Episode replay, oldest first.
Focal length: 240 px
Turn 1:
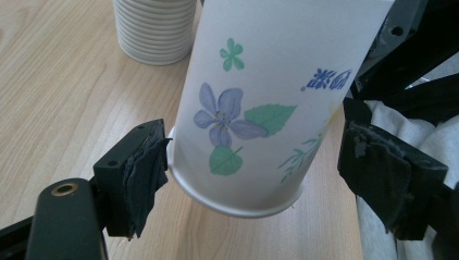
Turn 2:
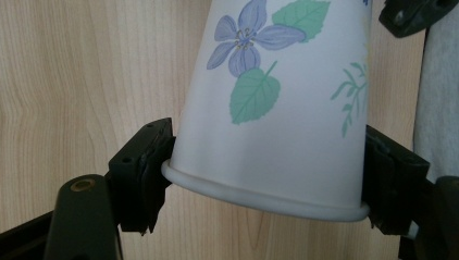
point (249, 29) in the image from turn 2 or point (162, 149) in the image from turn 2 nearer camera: Point (249, 29) in the image from turn 2.
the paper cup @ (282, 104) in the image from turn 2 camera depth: 0.054 m.
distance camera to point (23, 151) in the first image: 0.165 m.
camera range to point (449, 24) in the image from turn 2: 0.174 m.
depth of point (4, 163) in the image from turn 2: 0.183 m.
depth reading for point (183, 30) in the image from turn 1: 0.220 m.
